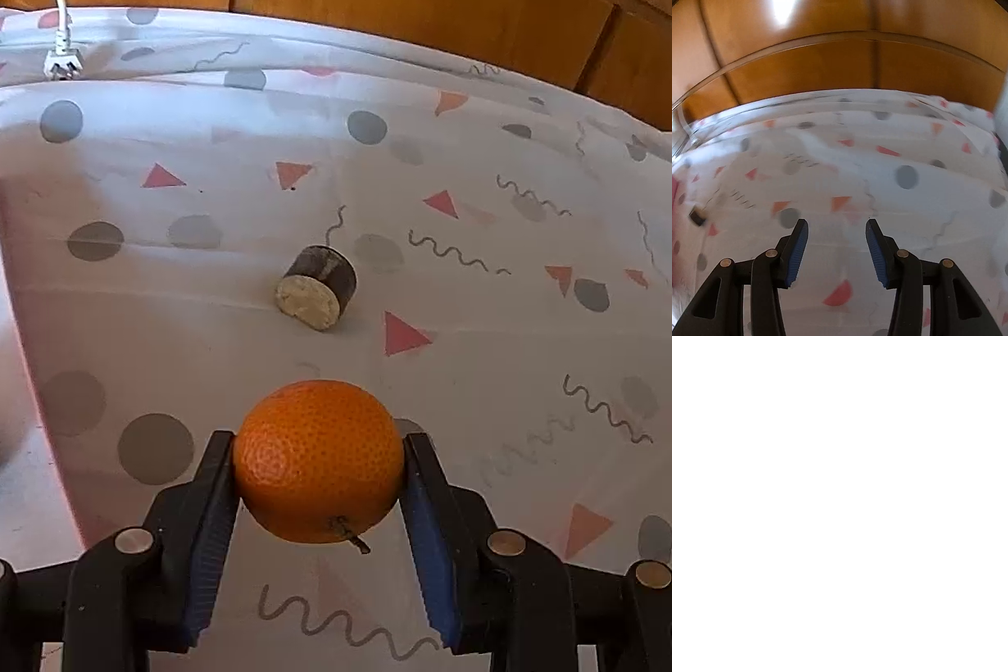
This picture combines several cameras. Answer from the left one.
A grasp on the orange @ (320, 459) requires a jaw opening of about 3.5cm.
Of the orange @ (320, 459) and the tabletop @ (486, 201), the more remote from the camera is the tabletop.
